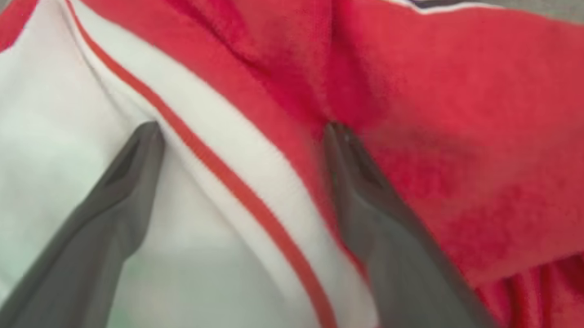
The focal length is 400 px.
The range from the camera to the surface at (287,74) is 9 centimeters.
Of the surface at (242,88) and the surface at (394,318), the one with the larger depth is the surface at (242,88).
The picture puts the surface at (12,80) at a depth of 9 centimeters.
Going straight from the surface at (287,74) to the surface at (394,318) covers 5 centimeters.
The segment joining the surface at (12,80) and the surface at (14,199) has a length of 3 centimeters.
